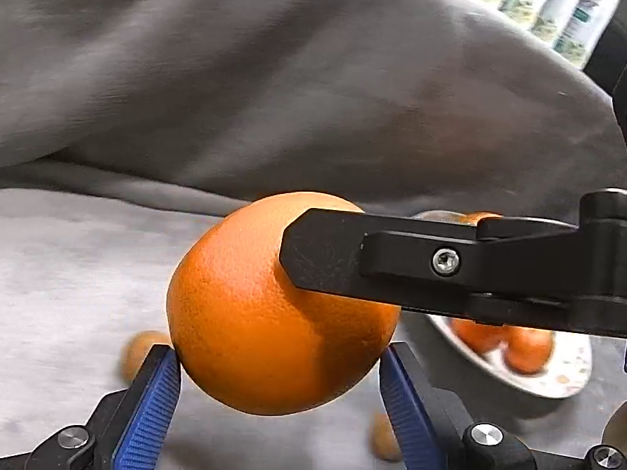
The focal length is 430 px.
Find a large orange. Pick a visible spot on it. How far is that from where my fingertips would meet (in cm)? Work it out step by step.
Where the fingertips would meet: at (281, 353), depth ≈ 13.1 cm
Large orange: at (264, 345), depth ≈ 10.0 cm
Ahead = object depth - fingertip depth = 10.0 - 13.1 = -3.1 cm
Right of the fingertips ≈ -0.4 cm
Down from the fingertips ≈ -1.0 cm
Distance = sqrt(ahead^2 + right^2 + down^2) = sqrt((-3.1)^2 + (-0.4)^2 + (-1.0)^2) = 3.3 cm
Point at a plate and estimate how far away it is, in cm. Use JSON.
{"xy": [565, 374], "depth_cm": 24.7}
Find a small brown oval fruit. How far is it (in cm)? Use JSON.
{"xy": [136, 345], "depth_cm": 17.2}
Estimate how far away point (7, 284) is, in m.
0.184
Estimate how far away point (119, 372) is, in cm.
17.7
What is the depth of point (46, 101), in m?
0.197
